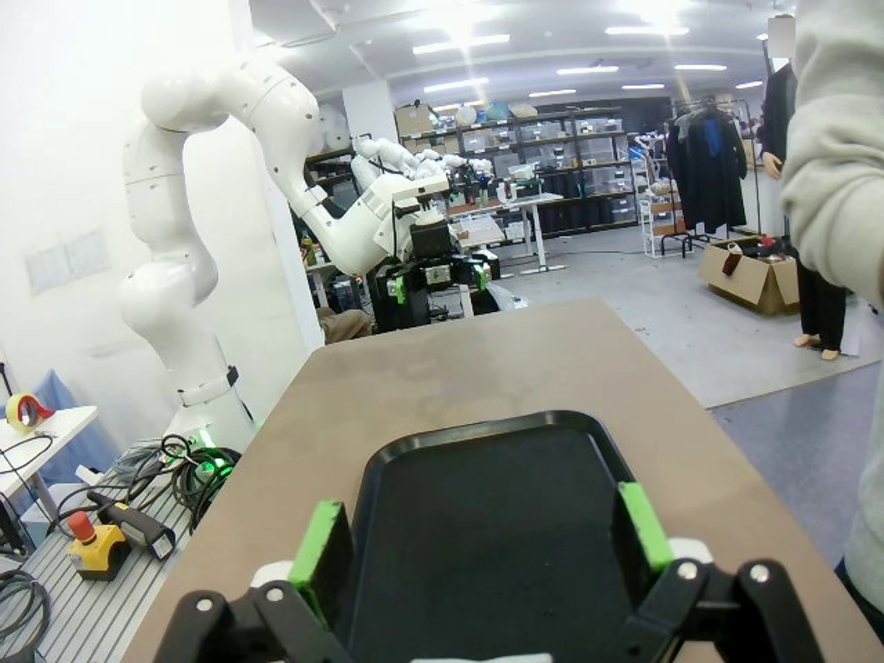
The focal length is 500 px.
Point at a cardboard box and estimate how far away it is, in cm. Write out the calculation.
Pixel: (412, 120)
Opposite edges: (396, 124), (430, 115)
Size in pixels = √((430 − 396)² + (124 − 115)²) = 35 px
Actual size ≈ 40.6 cm
Depth = focal length × actual size / size in pixels = 500 × 40.6 / 35 = 580.0 cm
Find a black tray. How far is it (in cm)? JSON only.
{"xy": [486, 560], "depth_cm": 38.3}
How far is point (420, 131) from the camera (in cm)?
555.9
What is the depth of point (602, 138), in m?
5.48
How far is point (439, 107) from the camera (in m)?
5.47
